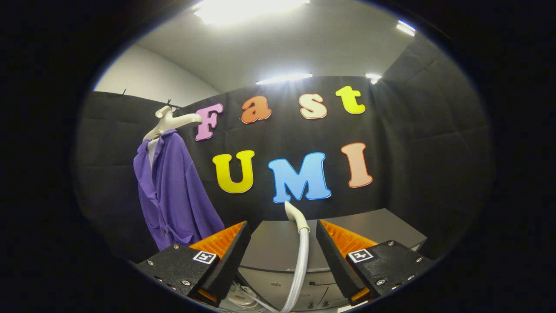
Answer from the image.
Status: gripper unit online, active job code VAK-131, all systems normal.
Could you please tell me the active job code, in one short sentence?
The active job code is VAK-131.

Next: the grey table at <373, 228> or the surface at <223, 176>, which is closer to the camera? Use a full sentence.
Between the grey table at <373, 228> and the surface at <223, 176>, the lens is nearest to the grey table at <373, 228>.

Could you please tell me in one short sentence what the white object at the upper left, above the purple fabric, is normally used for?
It is a hanger, normally used for hanging up clothes.

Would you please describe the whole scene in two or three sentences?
A fisheye view shows a dark backdrop with colourful letters spelling "Fast UMI" and a purple garment hanging on the left. Two black and orange gripper fingers reach in from the bottom, with a pale hose-like tube between them in front of a grey surface. Bright lights shine from the ceiling above.

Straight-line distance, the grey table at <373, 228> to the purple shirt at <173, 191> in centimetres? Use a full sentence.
The straight-line distance between the grey table at <373, 228> and the purple shirt at <173, 191> is 61.1 centimetres.

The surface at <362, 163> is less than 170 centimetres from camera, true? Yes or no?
yes

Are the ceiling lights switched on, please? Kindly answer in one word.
Yes

